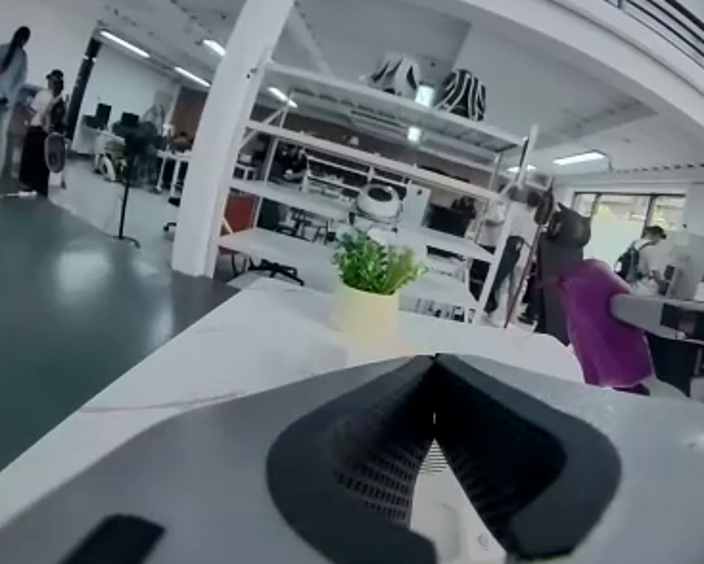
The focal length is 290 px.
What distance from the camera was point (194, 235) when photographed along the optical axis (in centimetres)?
200.8

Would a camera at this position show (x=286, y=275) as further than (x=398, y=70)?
Yes

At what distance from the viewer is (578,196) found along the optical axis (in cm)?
362.3

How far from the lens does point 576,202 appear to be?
3666 mm

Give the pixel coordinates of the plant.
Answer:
(371, 277)

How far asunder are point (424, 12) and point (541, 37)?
3.782 ft

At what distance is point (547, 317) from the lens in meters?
0.946

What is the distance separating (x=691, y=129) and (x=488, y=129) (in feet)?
6.592

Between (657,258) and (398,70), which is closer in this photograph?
(398,70)

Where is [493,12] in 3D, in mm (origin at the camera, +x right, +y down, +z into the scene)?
(816, -1697, 1159)

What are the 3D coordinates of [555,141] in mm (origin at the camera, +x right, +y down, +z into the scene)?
(2839, -1926, 3061)

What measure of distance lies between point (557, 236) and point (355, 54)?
364.0cm

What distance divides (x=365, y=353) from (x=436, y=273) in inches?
86.11

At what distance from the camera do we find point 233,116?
5.695 feet

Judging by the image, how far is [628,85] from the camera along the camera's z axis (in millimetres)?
1142

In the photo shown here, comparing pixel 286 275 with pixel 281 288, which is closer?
pixel 281 288

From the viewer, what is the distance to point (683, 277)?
6.311 feet

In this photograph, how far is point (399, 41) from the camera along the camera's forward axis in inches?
94.62

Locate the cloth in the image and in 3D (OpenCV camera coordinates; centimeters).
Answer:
[595,327], at (22.7, 5.8, 22.1)
